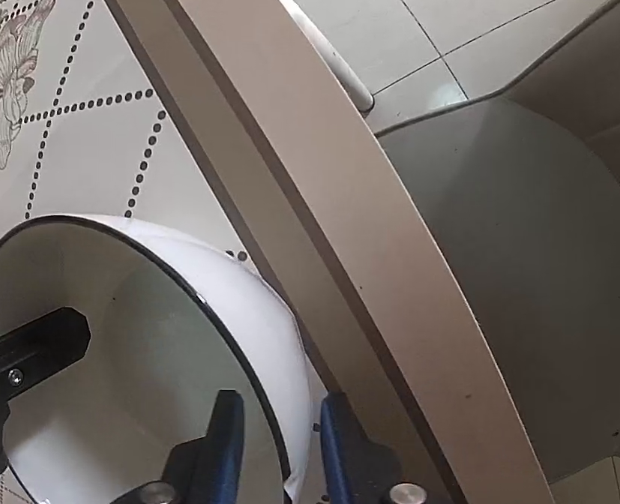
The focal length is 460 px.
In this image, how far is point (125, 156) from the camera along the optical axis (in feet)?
0.52

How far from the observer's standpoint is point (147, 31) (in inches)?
5.82

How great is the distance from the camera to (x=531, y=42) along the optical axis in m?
0.73

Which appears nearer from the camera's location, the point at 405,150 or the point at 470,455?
the point at 470,455

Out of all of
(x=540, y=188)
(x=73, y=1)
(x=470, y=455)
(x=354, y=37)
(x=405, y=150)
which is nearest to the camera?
(x=470, y=455)

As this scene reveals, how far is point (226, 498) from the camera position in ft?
0.26

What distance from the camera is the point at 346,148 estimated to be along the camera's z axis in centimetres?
13.3

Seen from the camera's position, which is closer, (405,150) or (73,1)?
(73,1)

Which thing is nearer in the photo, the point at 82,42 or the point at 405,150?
the point at 82,42

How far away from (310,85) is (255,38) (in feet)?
0.08

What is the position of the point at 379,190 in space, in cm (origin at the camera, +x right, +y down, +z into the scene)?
(2.0, -1.8, 13.2)

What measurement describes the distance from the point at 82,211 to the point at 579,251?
39.1 cm

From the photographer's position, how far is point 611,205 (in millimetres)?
353

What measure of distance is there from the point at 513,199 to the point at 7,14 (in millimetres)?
398

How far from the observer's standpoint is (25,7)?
166 mm

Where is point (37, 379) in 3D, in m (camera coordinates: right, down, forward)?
(-0.084, 0.038, 0.121)

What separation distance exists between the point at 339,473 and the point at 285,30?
0.406 feet

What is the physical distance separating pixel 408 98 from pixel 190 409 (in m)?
0.79

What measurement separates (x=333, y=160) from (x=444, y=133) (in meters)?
0.30

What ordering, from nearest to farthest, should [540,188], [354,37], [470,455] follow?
[470,455], [540,188], [354,37]

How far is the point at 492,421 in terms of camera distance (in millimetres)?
129

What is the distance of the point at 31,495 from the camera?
0.401 feet

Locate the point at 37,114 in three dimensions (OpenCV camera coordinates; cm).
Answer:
(-11.7, -6.3, 17.1)
